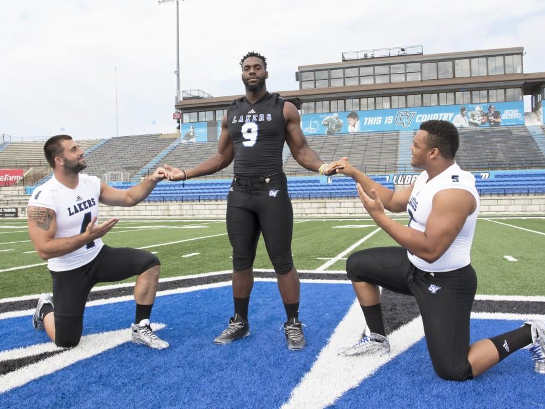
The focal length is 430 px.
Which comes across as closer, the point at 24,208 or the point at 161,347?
the point at 161,347

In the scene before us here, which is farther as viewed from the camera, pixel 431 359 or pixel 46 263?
pixel 46 263

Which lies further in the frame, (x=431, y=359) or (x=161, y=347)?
(x=161, y=347)

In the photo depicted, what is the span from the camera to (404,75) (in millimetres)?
35105

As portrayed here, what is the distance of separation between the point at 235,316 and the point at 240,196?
38.6 inches

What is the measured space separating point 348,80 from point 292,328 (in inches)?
1397

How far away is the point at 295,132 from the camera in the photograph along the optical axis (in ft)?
11.8

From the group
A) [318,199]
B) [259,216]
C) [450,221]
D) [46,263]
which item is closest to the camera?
[450,221]

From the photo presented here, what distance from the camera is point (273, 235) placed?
3.43m

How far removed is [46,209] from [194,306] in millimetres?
1747

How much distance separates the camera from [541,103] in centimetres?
3288

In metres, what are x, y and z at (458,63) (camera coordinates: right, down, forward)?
(14.89, -11.26, 33.98)

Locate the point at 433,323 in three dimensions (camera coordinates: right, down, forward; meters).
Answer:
(0.99, 0.73, 2.61)

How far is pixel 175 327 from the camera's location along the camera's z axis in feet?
12.2

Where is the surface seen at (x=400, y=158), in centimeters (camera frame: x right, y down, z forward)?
(927, -334, 3099)

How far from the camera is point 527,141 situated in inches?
1220

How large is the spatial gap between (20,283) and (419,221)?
17.5 feet

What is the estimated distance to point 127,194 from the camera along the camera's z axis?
3.94 meters

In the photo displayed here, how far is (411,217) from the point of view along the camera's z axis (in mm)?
2963

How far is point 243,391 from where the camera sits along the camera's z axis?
2.42m

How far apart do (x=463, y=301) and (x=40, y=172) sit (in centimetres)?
4181

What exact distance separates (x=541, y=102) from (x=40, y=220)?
3819 centimetres

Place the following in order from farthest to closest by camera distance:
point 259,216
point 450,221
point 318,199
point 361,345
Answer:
point 318,199
point 259,216
point 361,345
point 450,221
